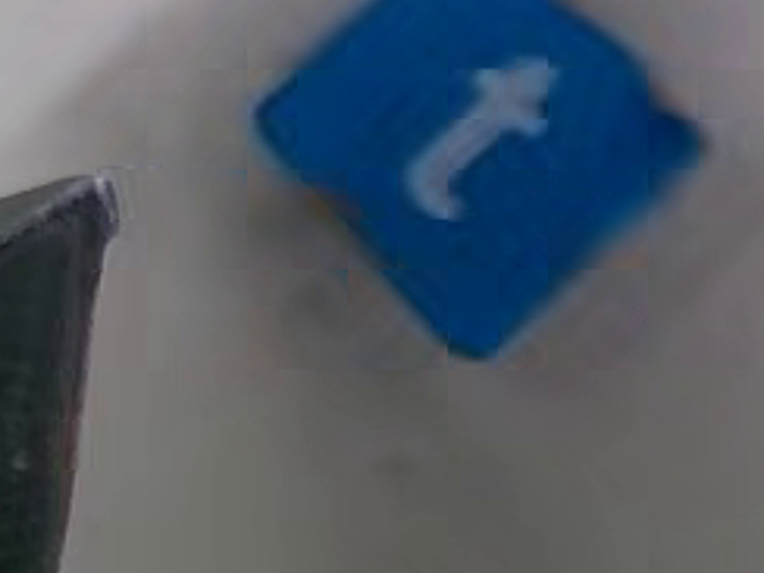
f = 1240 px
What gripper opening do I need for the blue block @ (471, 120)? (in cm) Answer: 2.9
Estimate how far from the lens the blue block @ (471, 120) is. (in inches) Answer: 4.4
